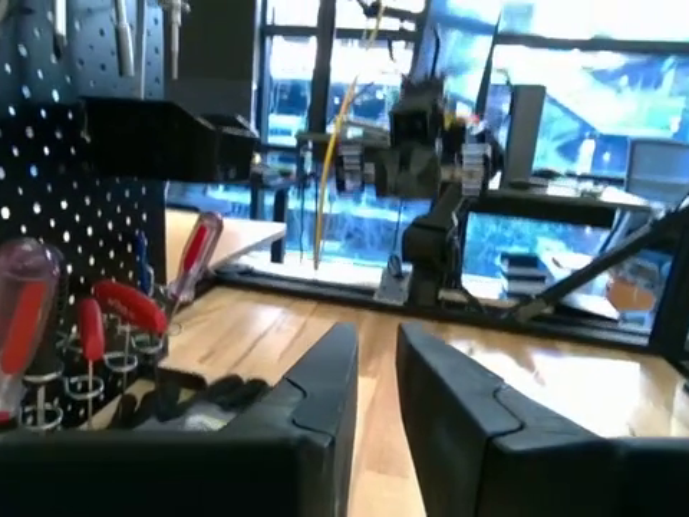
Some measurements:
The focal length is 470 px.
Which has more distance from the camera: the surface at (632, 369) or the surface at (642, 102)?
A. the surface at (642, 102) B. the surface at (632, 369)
A

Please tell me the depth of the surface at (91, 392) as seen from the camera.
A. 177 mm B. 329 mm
B

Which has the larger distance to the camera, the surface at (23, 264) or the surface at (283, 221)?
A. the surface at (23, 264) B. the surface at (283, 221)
B

